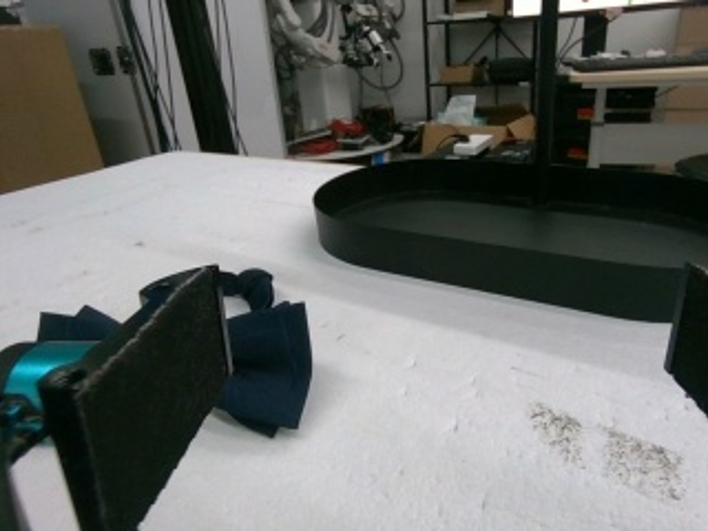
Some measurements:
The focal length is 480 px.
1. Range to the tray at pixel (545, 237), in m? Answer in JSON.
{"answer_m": 0.319}
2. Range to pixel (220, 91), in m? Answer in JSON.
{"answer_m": 1.465}
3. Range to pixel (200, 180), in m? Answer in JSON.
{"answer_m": 0.556}
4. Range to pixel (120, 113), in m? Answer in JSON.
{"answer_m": 2.162}
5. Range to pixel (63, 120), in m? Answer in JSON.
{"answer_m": 1.843}
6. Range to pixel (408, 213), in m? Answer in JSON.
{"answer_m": 0.385}
